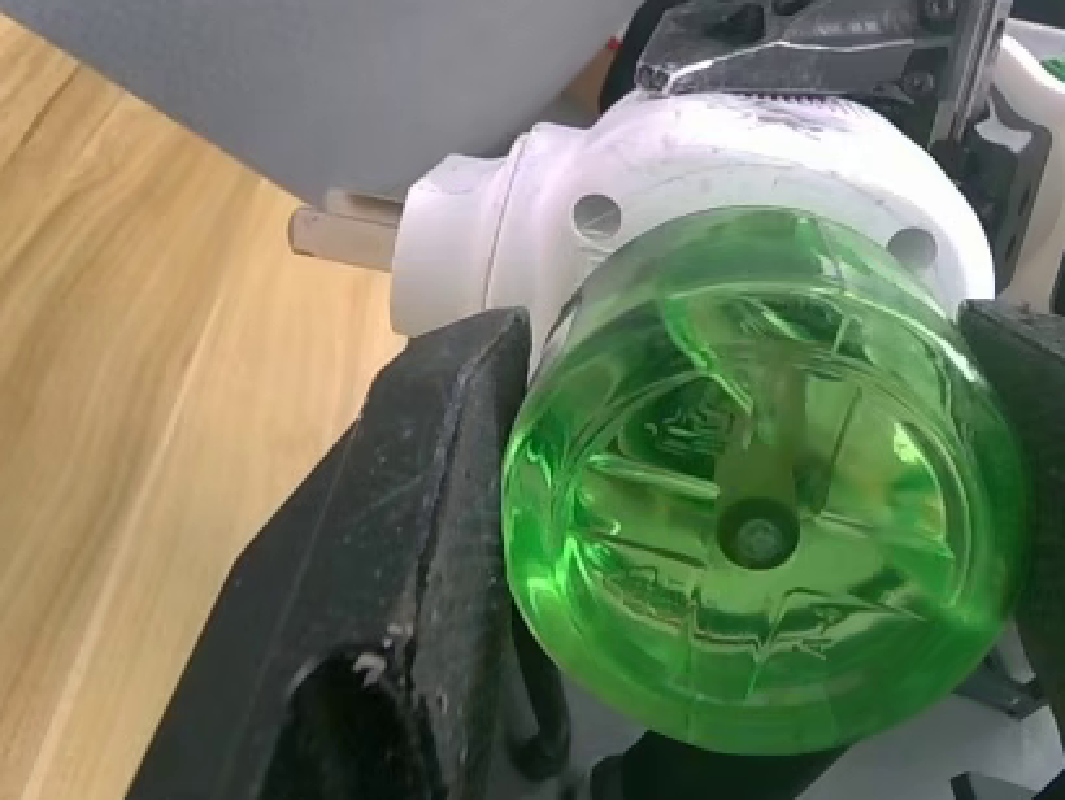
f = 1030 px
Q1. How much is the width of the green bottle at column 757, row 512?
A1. 4.1 centimetres

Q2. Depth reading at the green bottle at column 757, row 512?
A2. 8.3 centimetres

